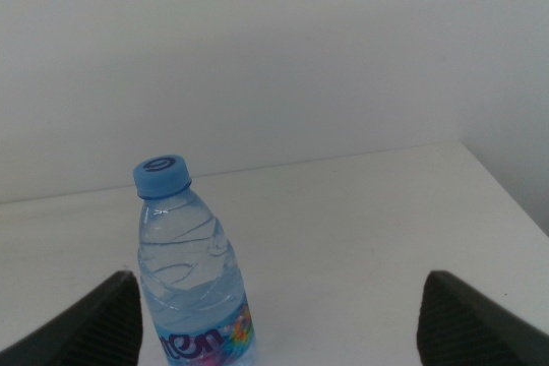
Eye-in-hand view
what depth is the bottle at column 191, row 279 at
(in m) 0.280
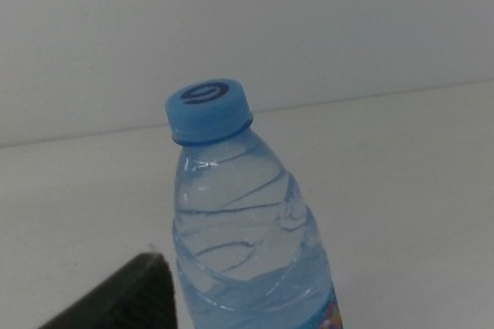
what depth is the bottle at column 251, row 259 at
(in m) 0.280
